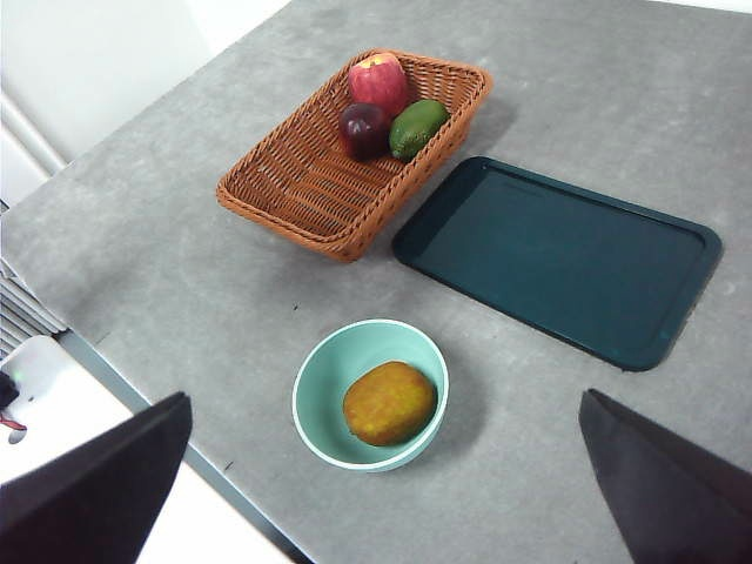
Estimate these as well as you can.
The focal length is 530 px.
Question: Relative to the gripper, how far over to the left or right is the whole yellow-brown fruit? A rough figure will do. Don't use digits.
Answer: four millimetres to the right

Question: How far is the bowl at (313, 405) displaced sideways from the gripper fingers? A rough figure will do. Don't use digits.
Answer: fifty-seven millimetres to the left

Question: Tell me how far the end effector's fingertips are from the tray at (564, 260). A rough figure will do. Don't use digits.
Answer: four hundred one millimetres

Question: Is the gripper going to be short of the whole yellow-brown fruit even after moving 110 millimetres in the direction it points?
Answer: yes

Question: Along the approach direction, how far must the gripper still advance to reach the bowl? A rough figure will do. Don't use digits.
Answer: two hundred forty-six millimetres

